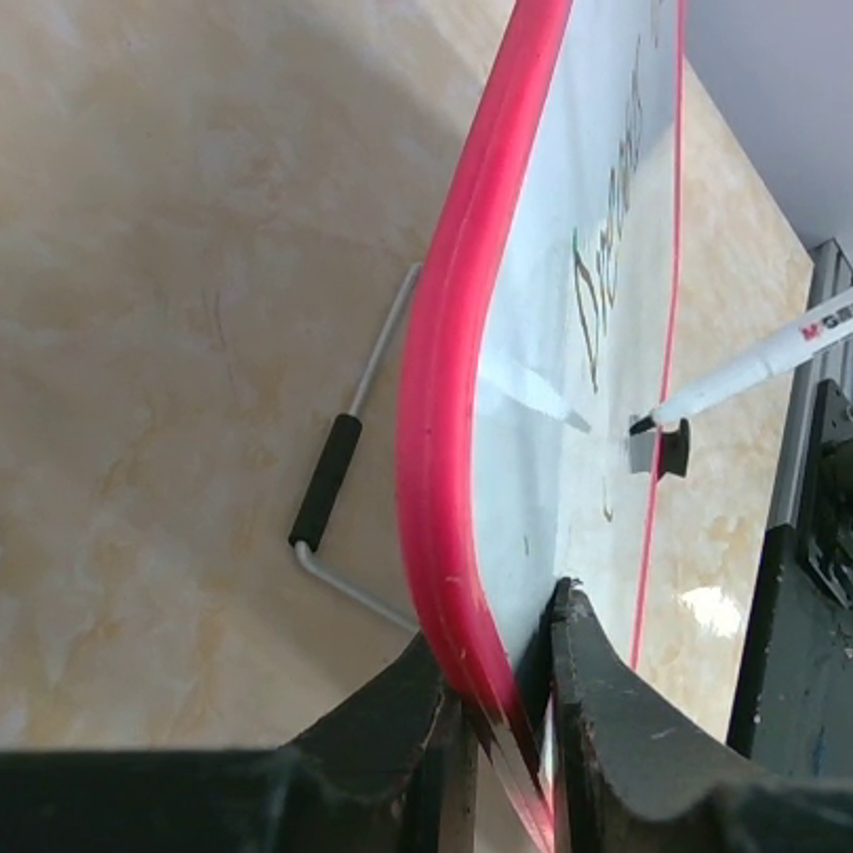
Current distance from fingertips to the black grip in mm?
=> About 147 mm straight-line.
